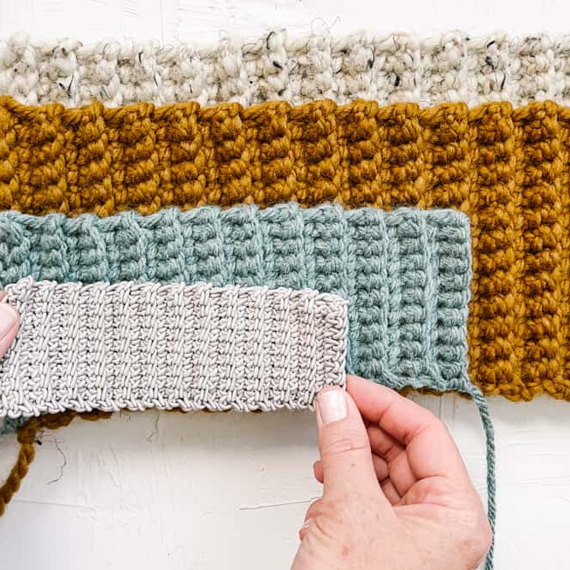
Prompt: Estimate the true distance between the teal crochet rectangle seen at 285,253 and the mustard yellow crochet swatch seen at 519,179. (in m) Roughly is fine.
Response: 0.10 metres.

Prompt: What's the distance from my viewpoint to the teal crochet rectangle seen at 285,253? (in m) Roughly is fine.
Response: 0.38 metres.

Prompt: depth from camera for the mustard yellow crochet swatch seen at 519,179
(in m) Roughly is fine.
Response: 0.39 metres.

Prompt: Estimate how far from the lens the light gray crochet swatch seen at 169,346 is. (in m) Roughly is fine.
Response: 0.38 metres.

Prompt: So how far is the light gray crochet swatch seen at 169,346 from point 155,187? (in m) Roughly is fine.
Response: 0.06 metres.

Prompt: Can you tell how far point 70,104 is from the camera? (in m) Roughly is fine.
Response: 0.40 metres.

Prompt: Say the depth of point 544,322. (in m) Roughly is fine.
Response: 0.39 metres.

